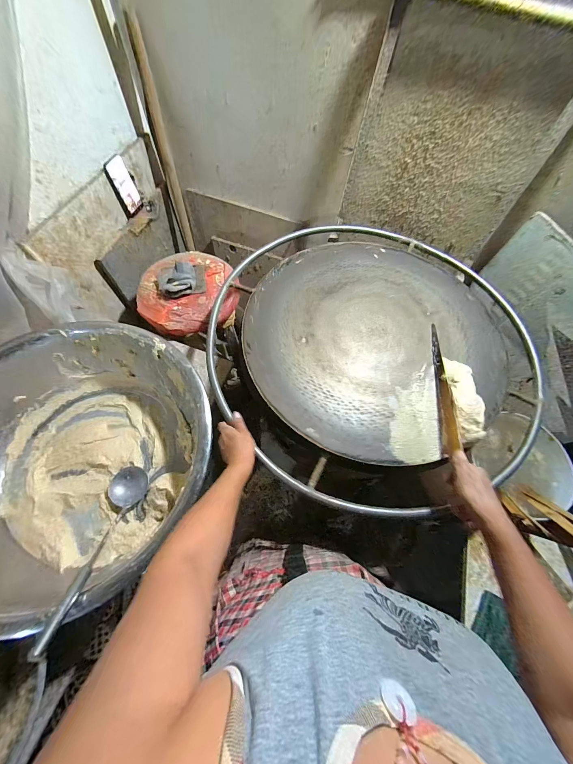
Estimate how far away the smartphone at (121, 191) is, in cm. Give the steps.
Opposite edges: (110, 158), (137, 213)
Actual span across the line of sight ≈ 20.4 cm
Span in pixels = √((137 − 110)² + (213 − 158)²) = 61 px
Focal length ≈ 280 px
Depth = focal length × actual span / span in pixels = 280 × 20.4 / 61 = 93.6 cm
